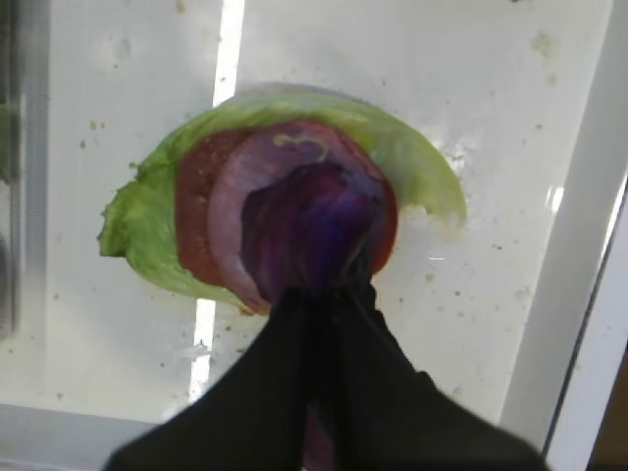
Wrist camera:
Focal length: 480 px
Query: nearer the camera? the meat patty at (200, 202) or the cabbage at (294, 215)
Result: cabbage
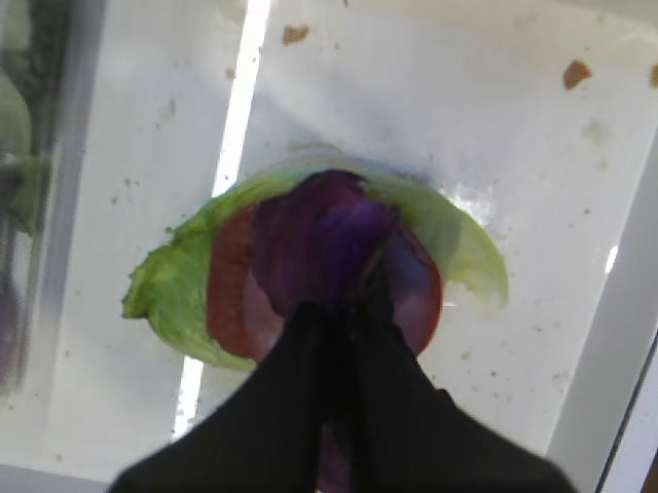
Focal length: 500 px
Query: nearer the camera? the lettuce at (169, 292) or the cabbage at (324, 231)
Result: cabbage
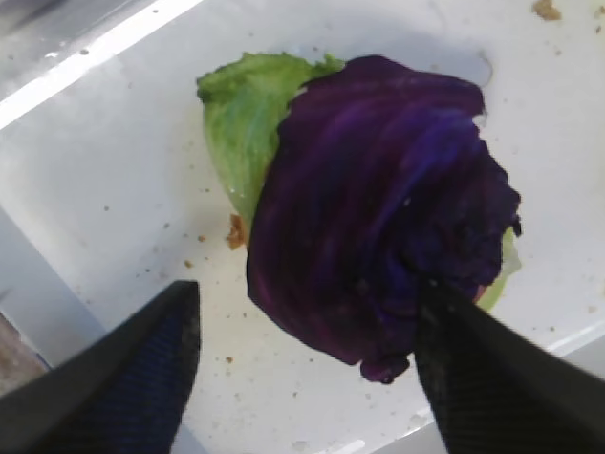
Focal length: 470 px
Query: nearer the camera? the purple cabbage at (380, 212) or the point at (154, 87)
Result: purple cabbage at (380, 212)
